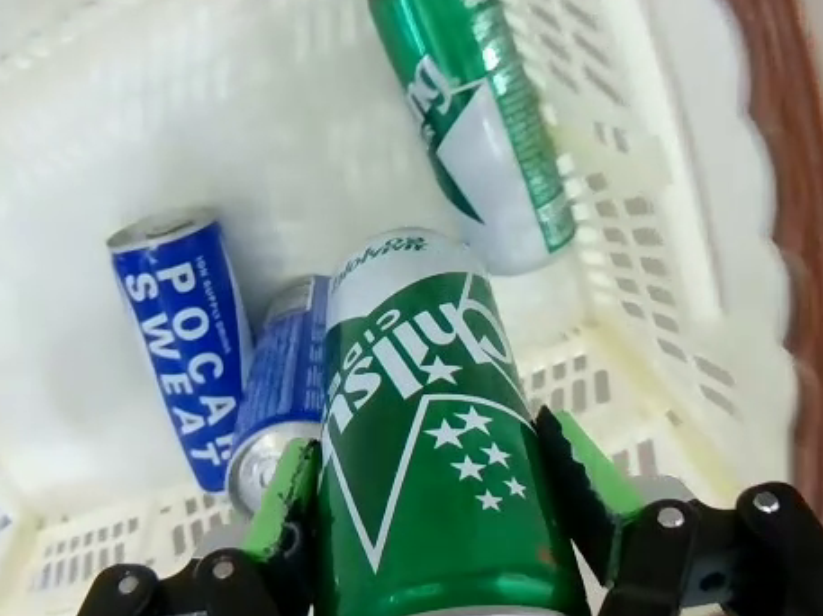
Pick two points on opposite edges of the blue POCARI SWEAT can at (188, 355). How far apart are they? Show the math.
Physical span ≈ 4.6 cm
Edges: (151, 366), (248, 339)
Span in pixels = √((248 - 151)² + (366 - 339)²) = 101 px
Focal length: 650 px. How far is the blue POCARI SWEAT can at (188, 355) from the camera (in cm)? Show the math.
Distance = focal length · physical span / span in pixels = 650 · 4.6 / 101 = 29.6 cm
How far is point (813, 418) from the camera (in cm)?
13.0
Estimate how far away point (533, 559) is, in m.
0.097
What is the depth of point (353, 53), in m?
0.281
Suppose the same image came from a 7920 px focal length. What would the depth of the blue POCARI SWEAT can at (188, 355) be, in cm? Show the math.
Distance = focal length · physical span / span in pixels = 7920 · 4.6 / 101 = 360.7 cm
